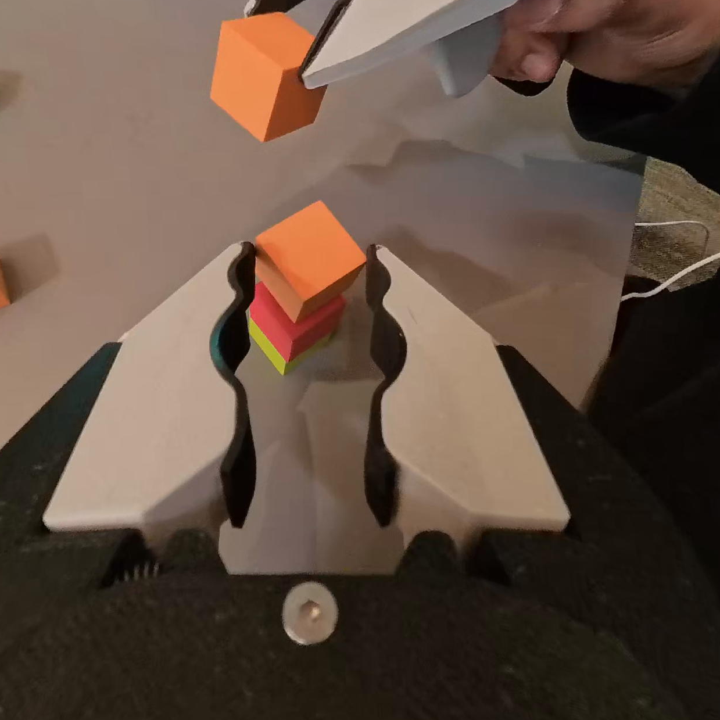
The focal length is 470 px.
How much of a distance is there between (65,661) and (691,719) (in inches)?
2.44

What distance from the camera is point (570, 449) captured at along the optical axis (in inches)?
3.10

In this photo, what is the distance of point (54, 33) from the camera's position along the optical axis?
0.776 ft

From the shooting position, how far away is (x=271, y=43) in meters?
0.12

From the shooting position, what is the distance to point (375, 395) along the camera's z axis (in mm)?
217

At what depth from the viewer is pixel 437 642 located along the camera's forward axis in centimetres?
5.4

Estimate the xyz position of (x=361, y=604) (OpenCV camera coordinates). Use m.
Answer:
(0.000, 0.026, 0.056)

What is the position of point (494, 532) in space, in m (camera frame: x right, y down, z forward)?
(0.017, 0.022, 0.068)

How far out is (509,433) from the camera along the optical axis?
0.08 meters

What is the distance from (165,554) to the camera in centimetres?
6.3

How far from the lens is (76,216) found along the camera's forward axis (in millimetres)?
208

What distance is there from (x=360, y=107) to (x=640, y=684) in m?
0.28

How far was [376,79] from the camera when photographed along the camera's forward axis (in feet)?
0.91

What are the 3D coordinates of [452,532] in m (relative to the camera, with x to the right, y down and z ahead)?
(0.012, 0.023, 0.071)

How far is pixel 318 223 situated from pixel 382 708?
4.77 inches
